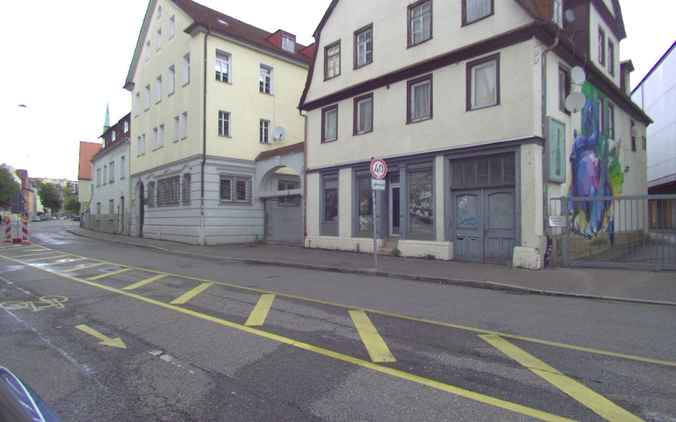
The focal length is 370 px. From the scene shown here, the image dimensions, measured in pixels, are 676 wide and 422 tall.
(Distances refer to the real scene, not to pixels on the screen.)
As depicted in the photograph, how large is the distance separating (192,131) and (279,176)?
544 cm

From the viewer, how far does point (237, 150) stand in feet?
65.7

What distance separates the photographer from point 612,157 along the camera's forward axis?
16213mm

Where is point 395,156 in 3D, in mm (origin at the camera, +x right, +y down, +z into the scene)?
(2154, -1991, 14078)

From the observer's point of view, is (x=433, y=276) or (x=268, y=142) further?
(x=268, y=142)

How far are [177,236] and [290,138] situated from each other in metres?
8.59

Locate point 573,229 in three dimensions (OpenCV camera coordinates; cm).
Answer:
(666, 52, 1082)

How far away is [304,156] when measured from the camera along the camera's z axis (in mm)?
17952

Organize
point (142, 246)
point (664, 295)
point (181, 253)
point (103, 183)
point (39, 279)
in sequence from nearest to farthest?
1. point (664, 295)
2. point (39, 279)
3. point (181, 253)
4. point (142, 246)
5. point (103, 183)

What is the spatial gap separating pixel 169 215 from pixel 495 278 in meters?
18.5

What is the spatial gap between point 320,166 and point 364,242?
422 centimetres

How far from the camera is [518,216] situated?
1100 centimetres

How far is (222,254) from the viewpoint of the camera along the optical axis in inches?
627

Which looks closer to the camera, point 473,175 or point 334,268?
point 334,268

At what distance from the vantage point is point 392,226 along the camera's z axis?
1486cm

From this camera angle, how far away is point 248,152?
2052 centimetres

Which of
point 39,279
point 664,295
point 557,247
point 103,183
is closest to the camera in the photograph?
point 664,295

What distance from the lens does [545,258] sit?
1067 centimetres

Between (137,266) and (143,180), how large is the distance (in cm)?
1560

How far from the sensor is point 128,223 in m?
27.4

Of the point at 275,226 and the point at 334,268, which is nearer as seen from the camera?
the point at 334,268

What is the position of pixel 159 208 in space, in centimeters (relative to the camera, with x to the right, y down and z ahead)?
(-1109, -17, 2275)

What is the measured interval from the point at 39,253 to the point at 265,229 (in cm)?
1039
